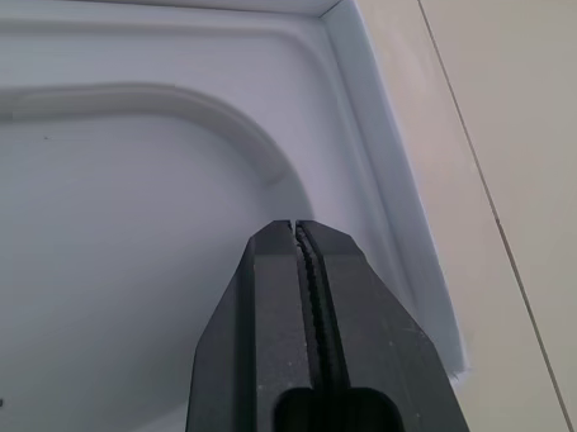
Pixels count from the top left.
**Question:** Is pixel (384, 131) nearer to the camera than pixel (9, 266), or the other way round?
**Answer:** pixel (9, 266)

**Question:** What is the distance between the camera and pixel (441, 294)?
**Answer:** 4.9 inches

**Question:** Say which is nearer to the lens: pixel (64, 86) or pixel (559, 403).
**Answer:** pixel (64, 86)

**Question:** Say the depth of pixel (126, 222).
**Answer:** 3.5 inches

